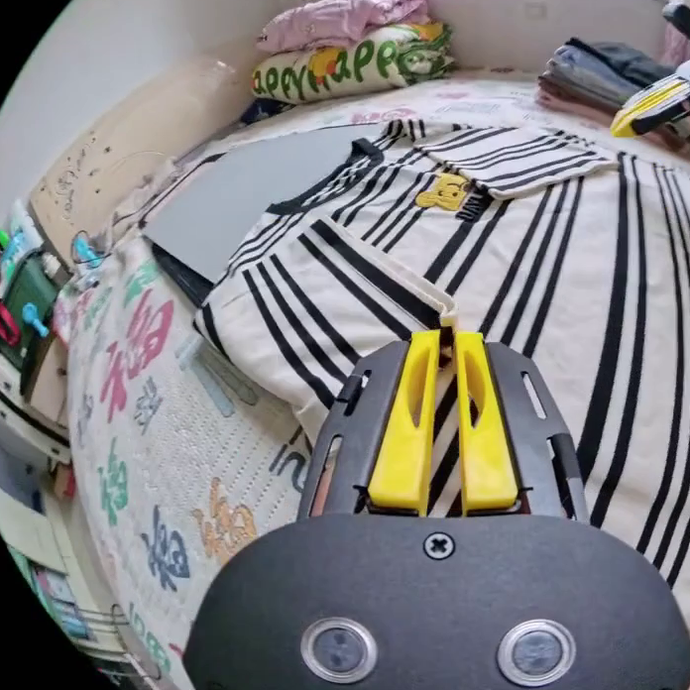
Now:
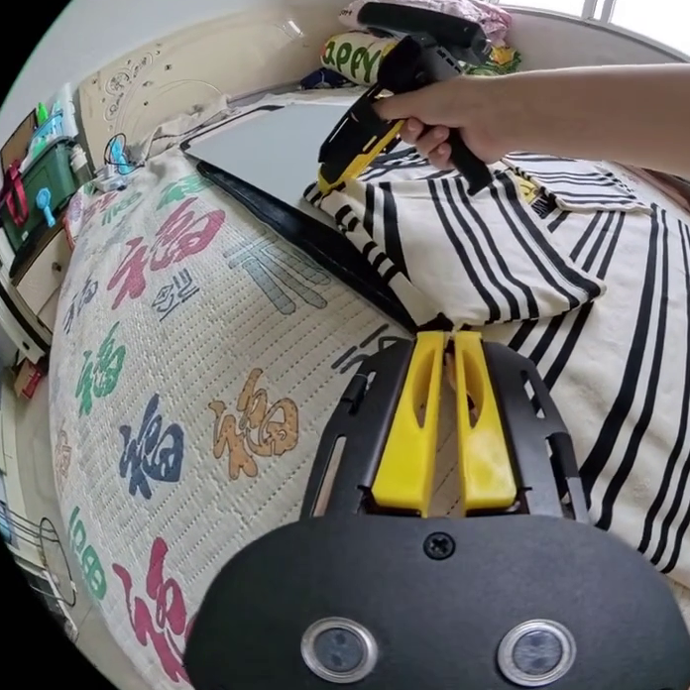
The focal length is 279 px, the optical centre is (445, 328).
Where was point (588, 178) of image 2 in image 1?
[534, 146]
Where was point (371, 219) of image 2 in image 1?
moved
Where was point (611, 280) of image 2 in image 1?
[567, 282]
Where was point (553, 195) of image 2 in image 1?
[486, 186]
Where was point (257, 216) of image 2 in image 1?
[196, 305]
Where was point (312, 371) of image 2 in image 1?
[255, 475]
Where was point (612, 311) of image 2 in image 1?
[569, 332]
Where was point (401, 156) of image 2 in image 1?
[318, 189]
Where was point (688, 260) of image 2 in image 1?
[670, 216]
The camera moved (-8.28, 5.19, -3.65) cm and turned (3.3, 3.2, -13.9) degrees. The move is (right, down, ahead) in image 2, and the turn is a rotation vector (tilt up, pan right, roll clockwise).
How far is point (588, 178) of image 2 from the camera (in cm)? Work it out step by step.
Match in image 1: (534, 146)
Lens distortion: too large to triangulate
Depth ≈ 42.7 cm
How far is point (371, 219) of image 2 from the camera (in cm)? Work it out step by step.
Match in image 1: it moved, so can't triangulate
Depth ≈ 25.7 cm
